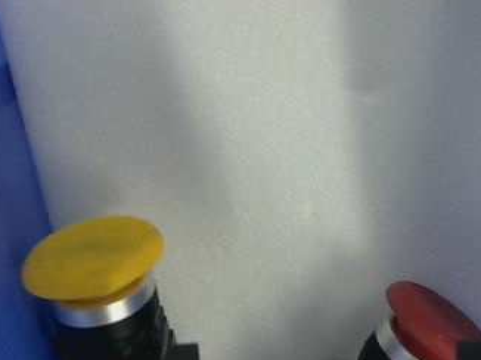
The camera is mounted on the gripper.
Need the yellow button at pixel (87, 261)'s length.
About 3.8 cm.
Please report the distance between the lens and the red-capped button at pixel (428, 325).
About 20.1 cm.
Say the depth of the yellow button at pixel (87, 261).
About 18.6 cm.
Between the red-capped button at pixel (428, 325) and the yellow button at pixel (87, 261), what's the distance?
About 9.9 cm.
